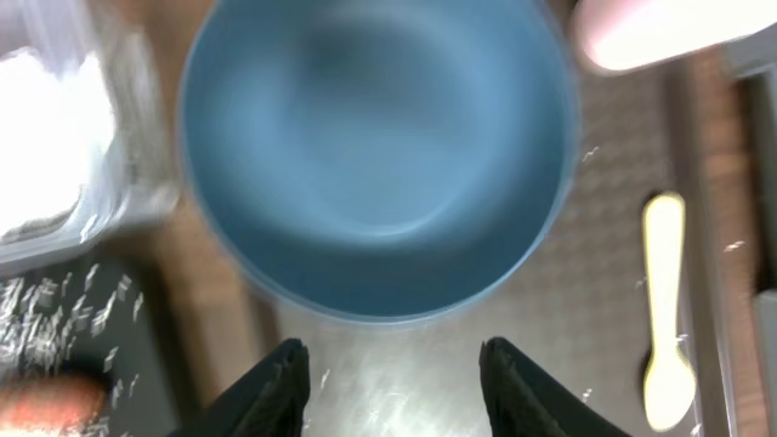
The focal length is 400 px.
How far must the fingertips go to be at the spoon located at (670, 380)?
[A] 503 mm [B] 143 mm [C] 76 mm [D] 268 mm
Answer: [D]
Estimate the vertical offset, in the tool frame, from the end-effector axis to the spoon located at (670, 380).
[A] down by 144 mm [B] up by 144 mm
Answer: [A]
